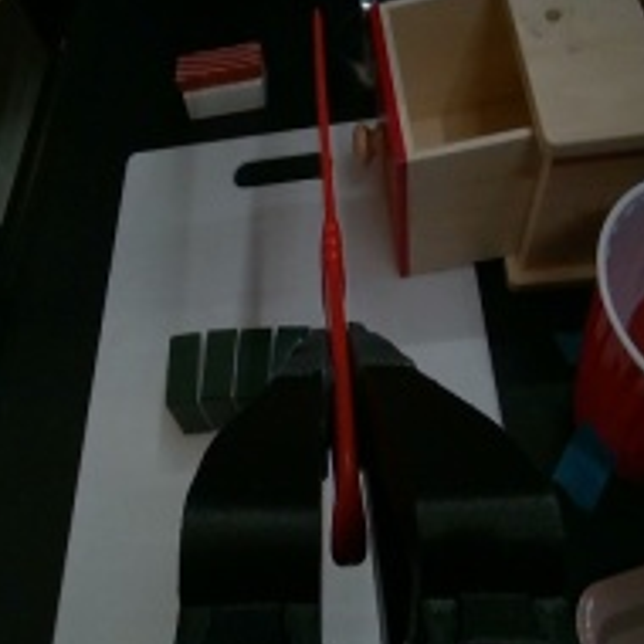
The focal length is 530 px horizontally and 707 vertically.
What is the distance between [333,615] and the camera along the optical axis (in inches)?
12.11

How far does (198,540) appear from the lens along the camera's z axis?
0.07 meters

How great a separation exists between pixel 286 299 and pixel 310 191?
0.08 metres

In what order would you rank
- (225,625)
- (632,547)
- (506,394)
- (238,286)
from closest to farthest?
(225,625) → (632,547) → (506,394) → (238,286)

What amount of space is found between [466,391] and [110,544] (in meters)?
0.24

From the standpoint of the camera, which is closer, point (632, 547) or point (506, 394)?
point (632, 547)

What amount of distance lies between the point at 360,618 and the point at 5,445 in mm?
257

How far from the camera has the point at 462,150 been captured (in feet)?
1.02

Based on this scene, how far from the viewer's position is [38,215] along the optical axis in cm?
44.3

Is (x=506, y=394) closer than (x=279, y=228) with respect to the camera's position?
Yes

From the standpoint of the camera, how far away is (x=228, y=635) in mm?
71

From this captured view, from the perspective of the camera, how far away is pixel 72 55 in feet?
1.72

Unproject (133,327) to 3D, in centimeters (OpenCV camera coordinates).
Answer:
(-14.1, 0.3, 39.1)

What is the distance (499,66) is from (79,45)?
41.5cm

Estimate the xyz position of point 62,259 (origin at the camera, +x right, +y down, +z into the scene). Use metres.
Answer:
(-0.213, -0.038, 0.422)

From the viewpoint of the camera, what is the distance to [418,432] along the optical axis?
0.293 feet

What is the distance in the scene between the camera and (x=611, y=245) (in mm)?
275

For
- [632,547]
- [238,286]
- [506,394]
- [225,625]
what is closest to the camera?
[225,625]

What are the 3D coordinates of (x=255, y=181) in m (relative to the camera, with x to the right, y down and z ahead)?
(-0.056, -0.088, 0.438)

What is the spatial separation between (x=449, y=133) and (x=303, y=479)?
1.254ft

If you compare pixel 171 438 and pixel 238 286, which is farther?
pixel 238 286

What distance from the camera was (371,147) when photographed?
395 millimetres

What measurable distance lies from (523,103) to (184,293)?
284mm
